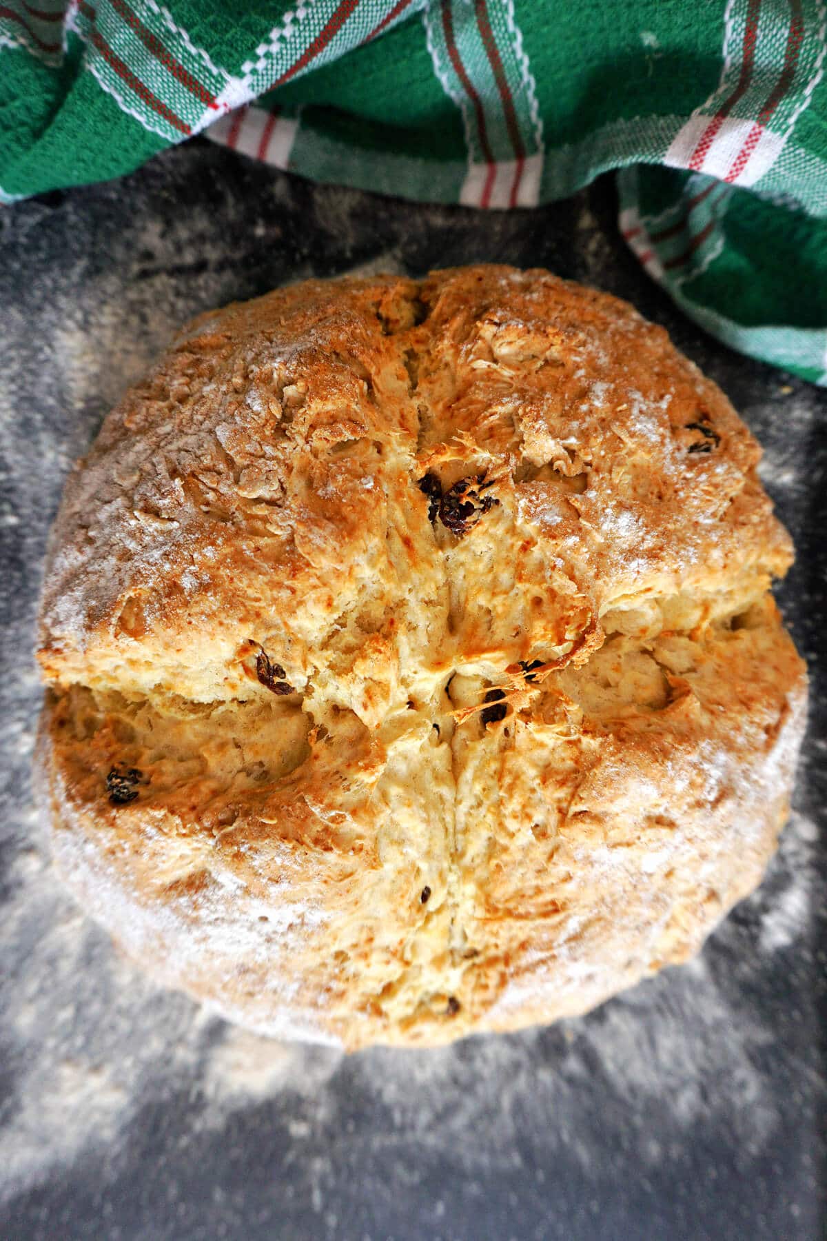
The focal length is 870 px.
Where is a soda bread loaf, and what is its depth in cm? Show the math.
Location: (418, 657)
Edges: (226, 1011), (610, 297)
Size in the image = sqrt((610 - 226)^2 + (1011 - 297)^2) = 811 px
Real size ≈ 20.0 cm
Depth = focal length * real size / size in the image = 870 * 20.0 / 811 = 21.5 cm
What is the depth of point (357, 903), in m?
0.21
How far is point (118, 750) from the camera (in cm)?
21.9
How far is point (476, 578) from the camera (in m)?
0.21
